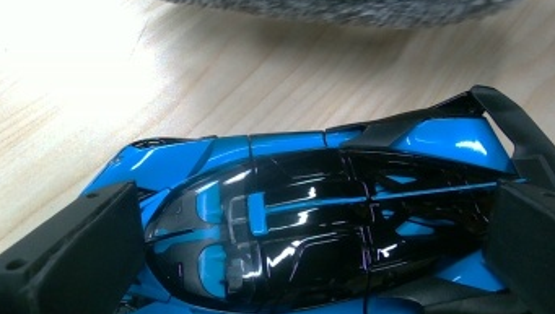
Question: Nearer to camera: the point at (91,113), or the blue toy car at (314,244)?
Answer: The blue toy car at (314,244) sits closer.

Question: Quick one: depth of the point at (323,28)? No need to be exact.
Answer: That's 7 inches.

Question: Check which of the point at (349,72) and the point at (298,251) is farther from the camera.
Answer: Probably the point at (349,72).

